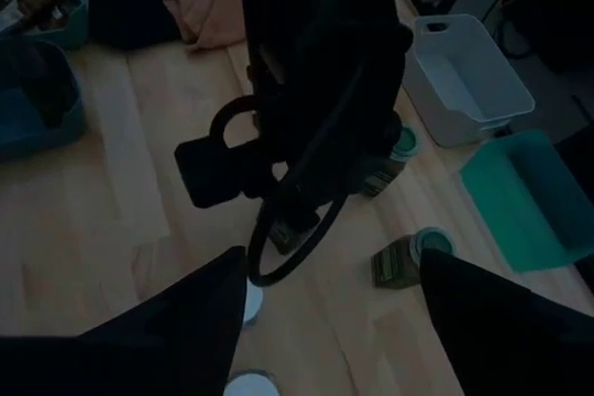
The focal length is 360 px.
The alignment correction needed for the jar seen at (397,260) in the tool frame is 85 mm right and 137 mm down.
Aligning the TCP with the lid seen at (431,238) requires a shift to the right.
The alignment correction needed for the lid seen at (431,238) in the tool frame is 113 mm right and 103 mm down.
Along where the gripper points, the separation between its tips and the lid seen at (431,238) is 221 mm.
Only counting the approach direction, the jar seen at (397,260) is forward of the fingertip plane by 236 mm.
